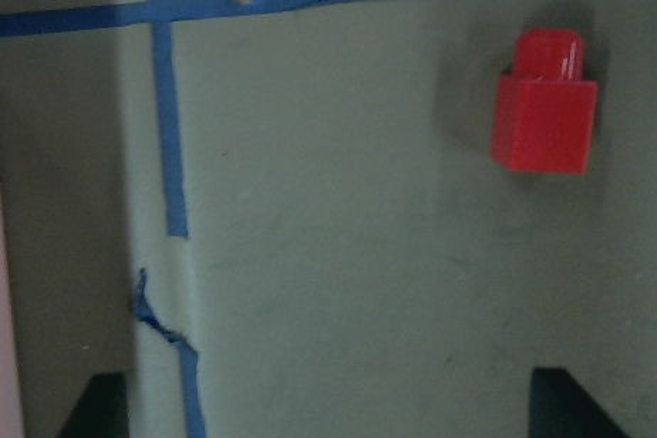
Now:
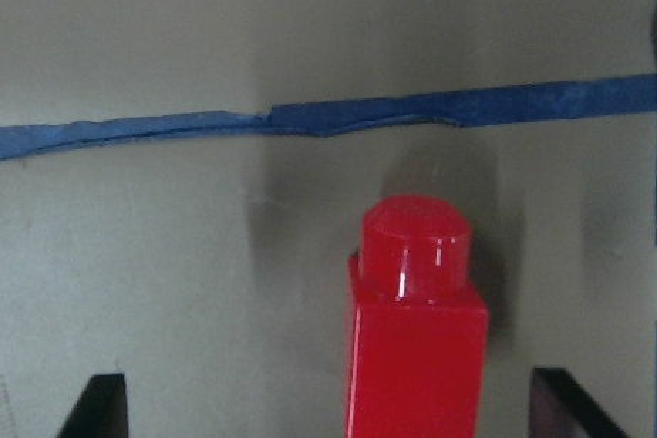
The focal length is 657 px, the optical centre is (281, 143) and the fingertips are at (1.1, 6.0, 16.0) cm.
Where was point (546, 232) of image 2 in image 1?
[623, 58]
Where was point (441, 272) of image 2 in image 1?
[568, 63]
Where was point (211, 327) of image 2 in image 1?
[407, 121]
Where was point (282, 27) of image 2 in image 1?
out of view
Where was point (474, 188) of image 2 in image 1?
[579, 29]
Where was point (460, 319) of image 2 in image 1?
[579, 88]
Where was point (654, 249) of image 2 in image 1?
out of view
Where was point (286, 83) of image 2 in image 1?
out of view
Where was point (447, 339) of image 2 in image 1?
[572, 102]
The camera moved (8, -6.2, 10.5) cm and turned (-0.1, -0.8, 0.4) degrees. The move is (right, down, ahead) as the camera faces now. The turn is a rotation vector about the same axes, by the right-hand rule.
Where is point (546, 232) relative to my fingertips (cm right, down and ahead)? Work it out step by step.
In image 1: (623, 58)
Lens distortion: small
With the camera's turn undone = (623, 58) rotated by (0.1, 0.8, -0.4) degrees = (634, 54)
Parallax in y = 54 - 232 = -178 px
Pixels from centre = 54 - 143 = -89 px
Depth = (focal length * move down - pixels from centre * move ahead) / parallax = (657 * (-6.2) - (-89) * 10.5) / (-178) = (-4073.4 - (-934.5)) / (-178) = -3138.9 / (-178) = 17.6 cm
Right of the camera = (x - centre x) * depth / focal length = (546 - 281) * 17.6 / 657 = 7.1 cm
Down from the camera = (y - centre y) * depth / focal length = (232 - 143) * 17.6 / 657 = 2.4 cm
Offset = (right, down, depth) - fingertips = (7.1, 2.4, 17.6) - (1.1, 6.0, 16.0) = (6.0, -3.6, 1.6) cm
Between the fingers? no
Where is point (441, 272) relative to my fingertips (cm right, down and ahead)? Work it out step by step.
In image 1: (568, 63)
Lens distortion: small
With the camera's turn undone = (568, 63) rotated by (0.1, 0.8, -0.4) degrees = (578, 59)
Parallax in y = 59 - 272 = -213 px
Pixels from centre = 59 - 143 = -84 px
Depth = (focal length * move down - pixels from centre * move ahead) / parallax = (657 * (-6.2) - (-84) * 10.5) / (-213) = (-4073.4 - (-882)) / (-213) = -3191.4 / (-213) = 15.0 cm
Right of the camera = (x - centre x) * depth / focal length = (441 - 281) * 15.0 / 657 = 3.7 cm
Down from the camera = (y - centre y) * depth / focal length = (272 - 143) * 15.0 / 657 = 2.9 cm
Offset = (right, down, depth) - fingertips = (3.7, 2.9, 15.0) - (1.1, 6.0, 16.0) = (2.6, -3.1, -1.0) cm
Between the fingers? no
